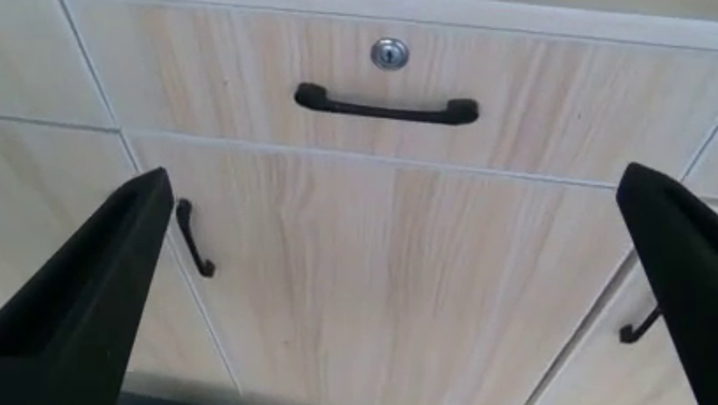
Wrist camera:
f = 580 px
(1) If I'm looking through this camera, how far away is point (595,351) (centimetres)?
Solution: 68.6cm
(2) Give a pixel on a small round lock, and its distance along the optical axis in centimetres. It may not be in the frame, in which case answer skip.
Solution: (391,51), 38.0cm
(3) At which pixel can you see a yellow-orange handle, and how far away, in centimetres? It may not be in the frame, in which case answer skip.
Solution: skip
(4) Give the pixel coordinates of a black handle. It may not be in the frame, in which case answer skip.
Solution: (386,108)
